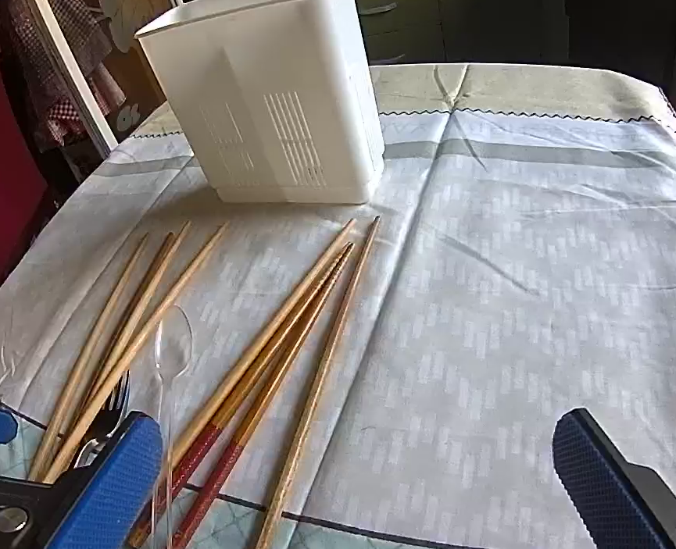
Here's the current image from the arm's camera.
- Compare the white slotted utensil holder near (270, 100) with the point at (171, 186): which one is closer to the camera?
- the white slotted utensil holder near (270, 100)
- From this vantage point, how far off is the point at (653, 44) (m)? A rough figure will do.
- 0.87 meters
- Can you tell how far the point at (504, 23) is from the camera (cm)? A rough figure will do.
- 160 centimeters
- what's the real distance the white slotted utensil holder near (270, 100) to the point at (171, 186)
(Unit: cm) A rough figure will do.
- 18 centimeters
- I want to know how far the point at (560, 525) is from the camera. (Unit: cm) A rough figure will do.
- 17 centimeters
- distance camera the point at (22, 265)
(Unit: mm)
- 416 millimeters
